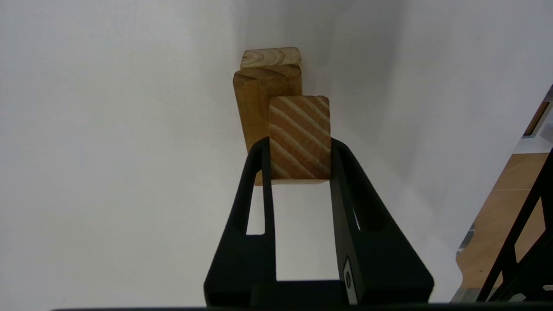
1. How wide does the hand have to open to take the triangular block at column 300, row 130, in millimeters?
I'd put it at 24 mm.
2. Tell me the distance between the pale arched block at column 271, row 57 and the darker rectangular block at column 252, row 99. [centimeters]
Straight line: 3.0 cm.
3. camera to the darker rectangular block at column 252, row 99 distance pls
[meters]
0.115 m from the camera.
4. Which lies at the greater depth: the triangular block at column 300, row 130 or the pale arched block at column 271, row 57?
The pale arched block is the farther one.
